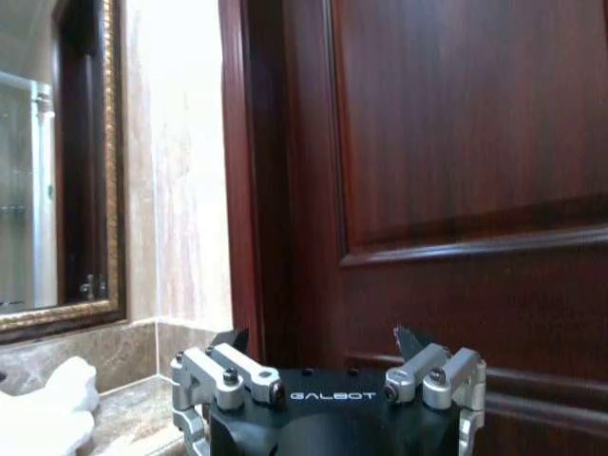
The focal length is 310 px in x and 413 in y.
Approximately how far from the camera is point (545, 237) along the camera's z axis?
394 millimetres

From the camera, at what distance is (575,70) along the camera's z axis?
378 millimetres

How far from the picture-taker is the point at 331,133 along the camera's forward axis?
2.050 feet

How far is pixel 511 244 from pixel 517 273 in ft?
0.097

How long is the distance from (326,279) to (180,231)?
0.433m

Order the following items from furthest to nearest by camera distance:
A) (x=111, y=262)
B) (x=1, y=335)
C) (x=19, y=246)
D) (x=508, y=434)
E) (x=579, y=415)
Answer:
1. (x=19, y=246)
2. (x=111, y=262)
3. (x=1, y=335)
4. (x=508, y=434)
5. (x=579, y=415)

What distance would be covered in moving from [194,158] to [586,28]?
0.755m

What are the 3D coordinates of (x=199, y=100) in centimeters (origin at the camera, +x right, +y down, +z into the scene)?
(-27.2, -25.2, 77.9)

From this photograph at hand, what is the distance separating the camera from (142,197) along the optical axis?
903 millimetres

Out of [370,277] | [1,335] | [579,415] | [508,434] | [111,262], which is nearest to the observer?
[579,415]

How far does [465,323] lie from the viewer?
45.6 centimetres

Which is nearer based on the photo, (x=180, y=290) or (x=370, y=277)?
(x=370, y=277)

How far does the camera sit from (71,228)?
156.6 centimetres

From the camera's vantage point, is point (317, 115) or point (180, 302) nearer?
point (317, 115)

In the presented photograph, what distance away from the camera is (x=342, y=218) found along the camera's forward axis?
0.605 m

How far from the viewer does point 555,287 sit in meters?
0.387

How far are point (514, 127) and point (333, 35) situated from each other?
0.362 m

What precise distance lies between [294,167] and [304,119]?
81 mm

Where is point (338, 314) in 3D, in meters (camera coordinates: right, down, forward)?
(0.061, 0.121, 0.608)

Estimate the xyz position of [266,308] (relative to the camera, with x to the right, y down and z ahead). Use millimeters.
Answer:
(-83, 114, 622)

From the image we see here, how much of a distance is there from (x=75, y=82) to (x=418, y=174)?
186.6 centimetres

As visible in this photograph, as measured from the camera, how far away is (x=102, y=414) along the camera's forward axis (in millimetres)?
660

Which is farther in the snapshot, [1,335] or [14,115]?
[14,115]
